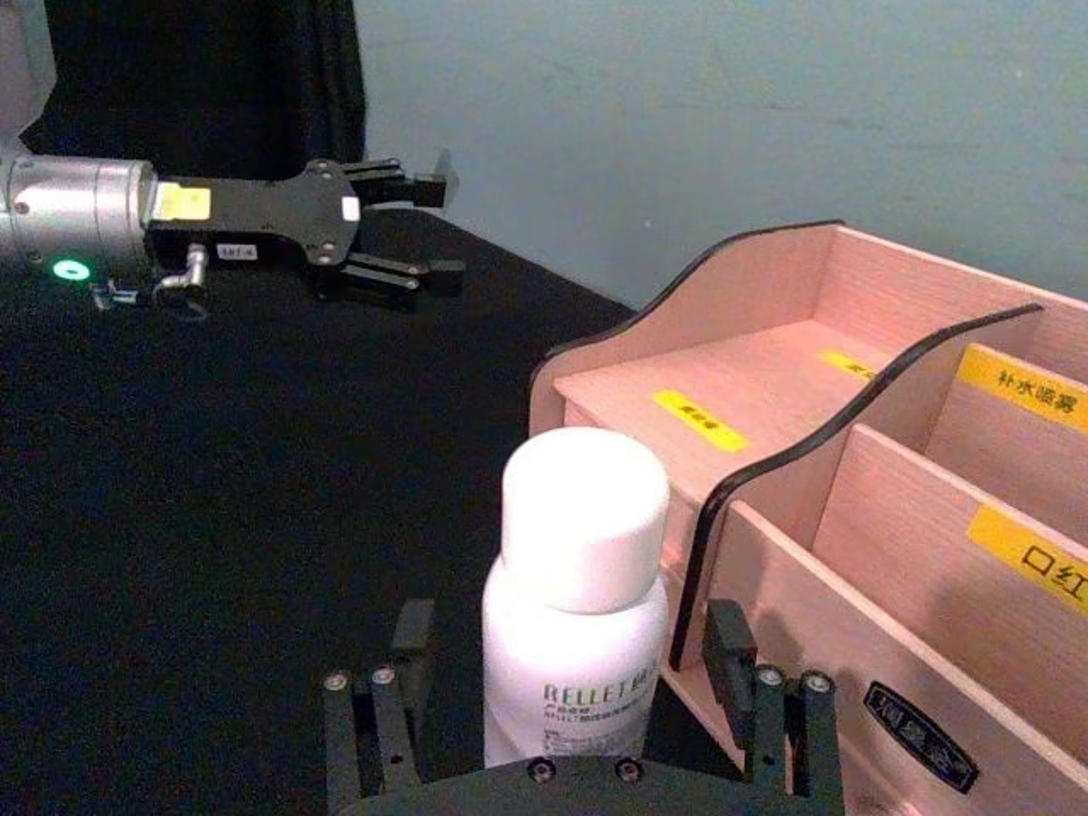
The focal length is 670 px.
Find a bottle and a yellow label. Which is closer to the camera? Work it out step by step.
Bottle: pixel (575, 611), depth: about 13.9 cm
Yellow label: pixel (697, 417), depth: about 28.1 cm
Depths: 13.9 < 28.1
Closer: bottle
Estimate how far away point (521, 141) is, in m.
0.67
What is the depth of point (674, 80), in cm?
49.7
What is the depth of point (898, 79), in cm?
37.5
